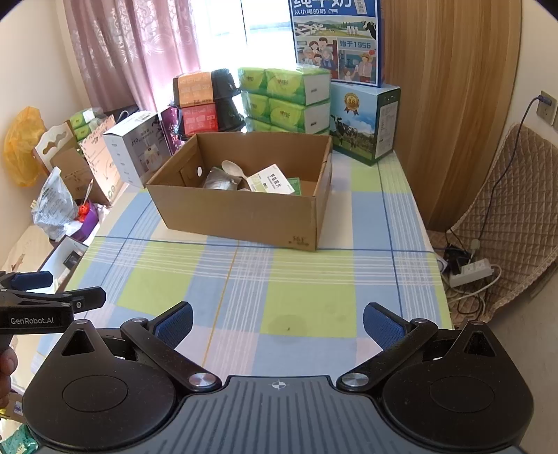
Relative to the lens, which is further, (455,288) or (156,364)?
(455,288)

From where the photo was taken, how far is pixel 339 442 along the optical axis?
3.7 cm

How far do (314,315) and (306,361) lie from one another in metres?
0.075

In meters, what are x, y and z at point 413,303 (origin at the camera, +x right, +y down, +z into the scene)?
(0.220, 0.101, 0.378)

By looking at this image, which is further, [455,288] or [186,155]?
[455,288]

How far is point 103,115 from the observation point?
1.151 meters

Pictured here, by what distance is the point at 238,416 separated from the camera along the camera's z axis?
0.147ft

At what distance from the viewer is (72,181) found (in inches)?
40.14

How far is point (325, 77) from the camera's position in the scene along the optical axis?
1.673 ft

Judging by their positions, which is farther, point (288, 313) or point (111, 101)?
point (111, 101)

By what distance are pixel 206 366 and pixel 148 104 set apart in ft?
5.602

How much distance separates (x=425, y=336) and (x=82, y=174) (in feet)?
4.774

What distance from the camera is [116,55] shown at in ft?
3.730

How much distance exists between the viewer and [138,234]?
21.61 inches

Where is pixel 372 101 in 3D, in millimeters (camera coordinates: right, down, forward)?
(213, -318, 505)

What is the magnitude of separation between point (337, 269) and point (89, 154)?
4.162ft

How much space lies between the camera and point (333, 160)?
0.664 m

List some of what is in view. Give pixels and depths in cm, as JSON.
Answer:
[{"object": "open cardboard box", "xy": [241, 213], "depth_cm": 44.2}, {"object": "white medicine carton", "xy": [272, 183], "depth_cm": 49.1}, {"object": "checked tablecloth", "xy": [307, 300], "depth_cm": 41.0}, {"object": "white spoon", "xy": [234, 168], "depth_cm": 61.6}, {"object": "silvery pouch", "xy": [219, 182], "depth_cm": 55.7}]
